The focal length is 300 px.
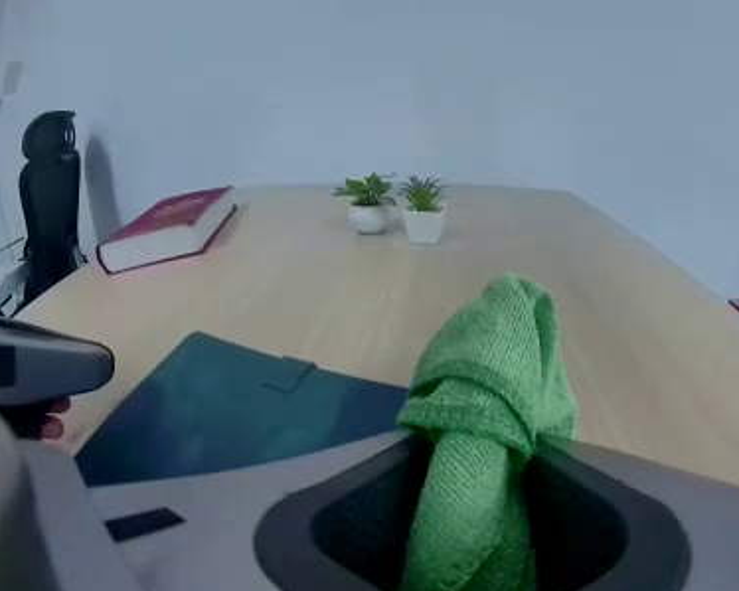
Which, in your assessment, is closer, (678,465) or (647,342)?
(678,465)

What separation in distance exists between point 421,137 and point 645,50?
0.724 metres

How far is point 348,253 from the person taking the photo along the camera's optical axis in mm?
401

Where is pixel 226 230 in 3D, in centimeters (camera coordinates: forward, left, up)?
(55.4, 26.4, 11.4)

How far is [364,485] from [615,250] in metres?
0.474

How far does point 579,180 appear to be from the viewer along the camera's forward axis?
2.281 feet

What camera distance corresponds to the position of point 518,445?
72 millimetres

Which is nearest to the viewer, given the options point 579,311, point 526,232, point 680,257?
point 579,311

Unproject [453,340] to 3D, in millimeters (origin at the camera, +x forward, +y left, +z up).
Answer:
(98, -28, -16)

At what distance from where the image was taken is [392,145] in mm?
817

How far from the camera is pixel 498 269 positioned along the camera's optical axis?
12.69 inches

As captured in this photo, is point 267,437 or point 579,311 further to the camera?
point 579,311

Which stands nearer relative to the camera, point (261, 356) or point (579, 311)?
point (261, 356)

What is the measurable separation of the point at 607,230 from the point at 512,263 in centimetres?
27.6

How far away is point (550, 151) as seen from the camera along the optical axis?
0.688m

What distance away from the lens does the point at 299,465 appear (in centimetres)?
7.7

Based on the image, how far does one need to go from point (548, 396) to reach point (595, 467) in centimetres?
3.5

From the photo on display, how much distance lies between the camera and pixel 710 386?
0.124 m

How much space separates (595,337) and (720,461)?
13.8cm

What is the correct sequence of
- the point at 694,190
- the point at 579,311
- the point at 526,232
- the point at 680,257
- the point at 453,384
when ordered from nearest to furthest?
the point at 453,384 < the point at 579,311 < the point at 526,232 < the point at 694,190 < the point at 680,257

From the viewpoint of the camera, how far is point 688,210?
59.6 centimetres

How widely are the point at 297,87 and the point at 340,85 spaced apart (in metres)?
0.137

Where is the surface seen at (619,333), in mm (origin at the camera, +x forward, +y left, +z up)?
(198, -213, -36)
